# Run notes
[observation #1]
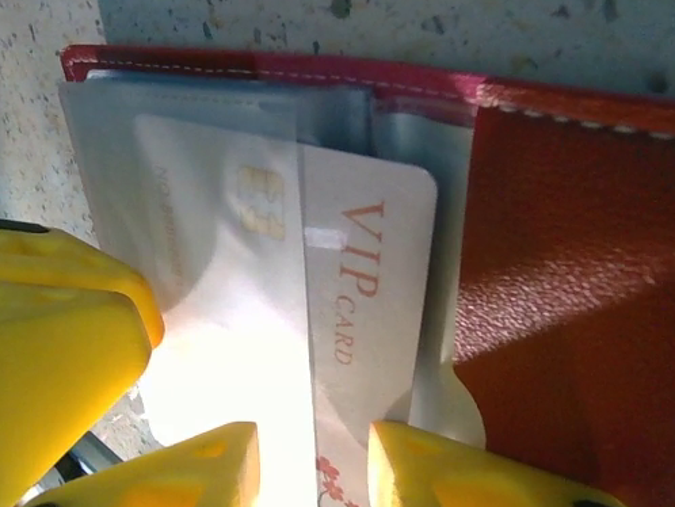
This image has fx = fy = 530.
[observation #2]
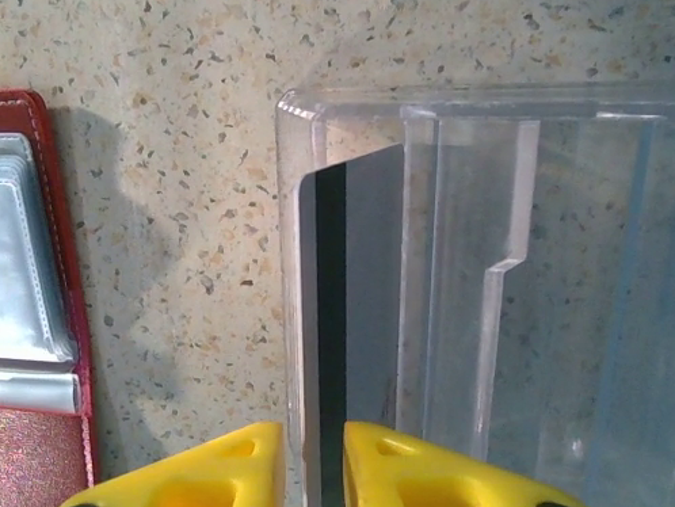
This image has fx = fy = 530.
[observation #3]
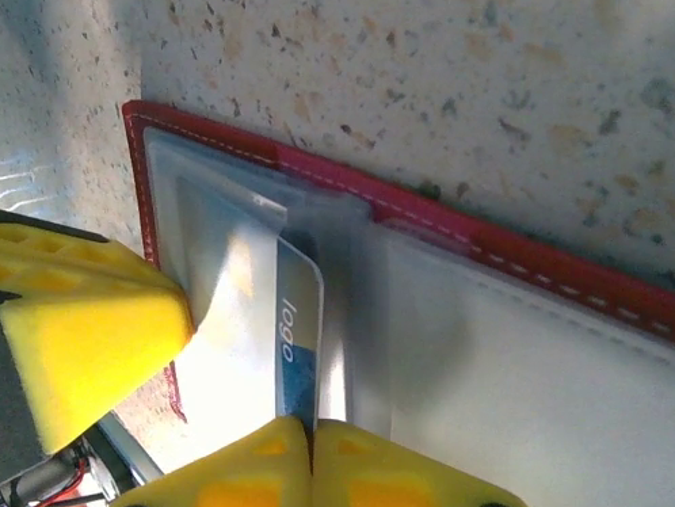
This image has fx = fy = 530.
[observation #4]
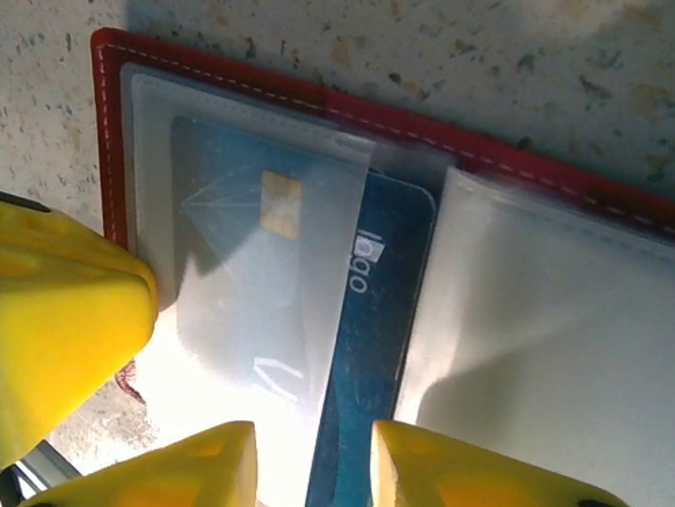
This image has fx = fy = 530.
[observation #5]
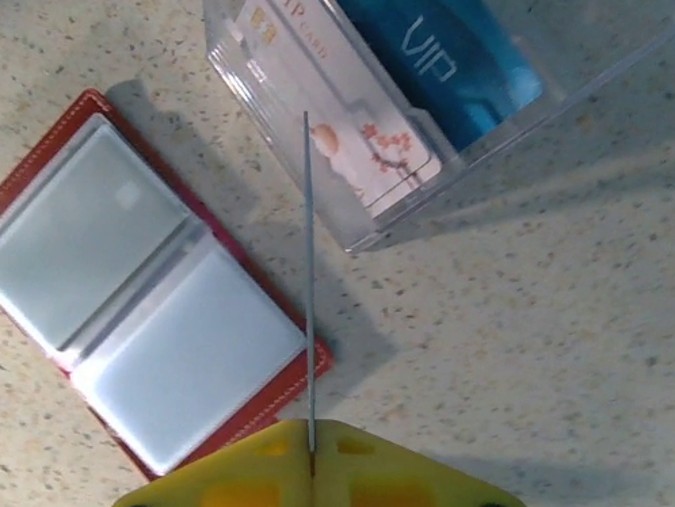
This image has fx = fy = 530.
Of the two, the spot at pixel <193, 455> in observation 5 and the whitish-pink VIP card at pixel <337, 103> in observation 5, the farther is the spot at pixel <193, 455> in observation 5.
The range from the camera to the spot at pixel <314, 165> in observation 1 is 0.074 meters.
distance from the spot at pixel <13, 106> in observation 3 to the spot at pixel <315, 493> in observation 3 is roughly 0.227 meters
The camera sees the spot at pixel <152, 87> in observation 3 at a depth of 0.123 meters.
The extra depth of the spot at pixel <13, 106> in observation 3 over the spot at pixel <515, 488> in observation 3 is 0.140 meters.
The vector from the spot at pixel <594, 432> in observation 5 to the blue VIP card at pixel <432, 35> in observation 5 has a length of 0.167 meters.
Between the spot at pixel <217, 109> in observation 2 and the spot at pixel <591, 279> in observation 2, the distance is 0.104 meters.
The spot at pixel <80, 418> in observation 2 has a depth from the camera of 0.166 meters.
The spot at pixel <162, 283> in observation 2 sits 0.154 meters from the camera.
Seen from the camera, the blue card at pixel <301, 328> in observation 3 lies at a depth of 0.091 meters.
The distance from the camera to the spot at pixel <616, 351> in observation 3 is 0.061 meters.
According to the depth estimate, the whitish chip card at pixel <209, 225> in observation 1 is 0.092 meters from the camera.
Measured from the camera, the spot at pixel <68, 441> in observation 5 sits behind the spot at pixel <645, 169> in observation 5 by 0.037 meters.
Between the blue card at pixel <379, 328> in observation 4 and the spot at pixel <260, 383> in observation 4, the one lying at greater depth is the spot at pixel <260, 383> in observation 4.
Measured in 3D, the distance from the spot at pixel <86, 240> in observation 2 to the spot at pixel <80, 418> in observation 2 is 0.059 meters.
